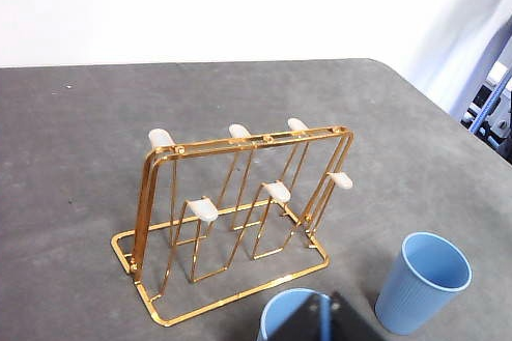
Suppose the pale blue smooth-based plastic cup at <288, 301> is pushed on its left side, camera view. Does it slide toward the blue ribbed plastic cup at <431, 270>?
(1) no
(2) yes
2
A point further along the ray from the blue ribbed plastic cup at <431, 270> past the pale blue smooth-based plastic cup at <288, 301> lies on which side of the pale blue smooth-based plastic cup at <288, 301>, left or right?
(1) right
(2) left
2
